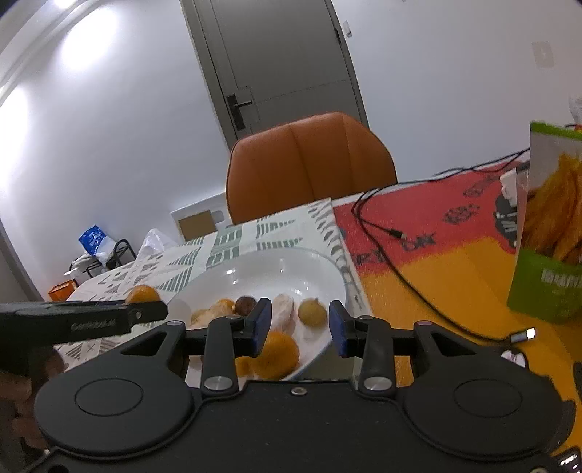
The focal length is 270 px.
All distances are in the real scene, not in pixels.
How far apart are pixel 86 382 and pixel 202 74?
178.9 centimetres

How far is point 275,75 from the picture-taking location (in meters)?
1.428

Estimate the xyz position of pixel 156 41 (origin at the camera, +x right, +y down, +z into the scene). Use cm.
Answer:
(-92.5, -130.0, 122.6)

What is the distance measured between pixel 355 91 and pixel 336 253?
155.5 centimetres

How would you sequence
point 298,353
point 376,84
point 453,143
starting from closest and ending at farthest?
point 298,353
point 453,143
point 376,84

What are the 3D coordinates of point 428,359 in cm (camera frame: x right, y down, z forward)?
(3.6, 3.3, 6.4)

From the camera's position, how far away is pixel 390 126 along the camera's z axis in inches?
50.68

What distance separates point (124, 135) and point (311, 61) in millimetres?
1327

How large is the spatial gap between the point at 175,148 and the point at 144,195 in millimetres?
409

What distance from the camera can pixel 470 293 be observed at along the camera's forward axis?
0.748ft

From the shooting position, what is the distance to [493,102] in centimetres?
51.9

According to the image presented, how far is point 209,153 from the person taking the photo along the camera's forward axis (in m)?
1.607

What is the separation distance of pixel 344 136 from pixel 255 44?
1.140 meters

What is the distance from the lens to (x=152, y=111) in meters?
1.440

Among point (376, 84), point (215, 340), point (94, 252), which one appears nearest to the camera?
point (215, 340)

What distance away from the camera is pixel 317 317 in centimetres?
23.1

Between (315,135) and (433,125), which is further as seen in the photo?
(433,125)

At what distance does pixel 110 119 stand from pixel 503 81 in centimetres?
210.6

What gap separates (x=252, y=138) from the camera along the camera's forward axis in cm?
75.6

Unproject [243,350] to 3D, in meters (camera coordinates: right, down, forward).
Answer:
(-0.020, 0.040, 0.091)

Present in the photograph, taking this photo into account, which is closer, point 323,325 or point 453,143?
point 323,325

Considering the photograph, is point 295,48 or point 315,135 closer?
point 315,135

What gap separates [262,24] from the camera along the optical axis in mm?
1270
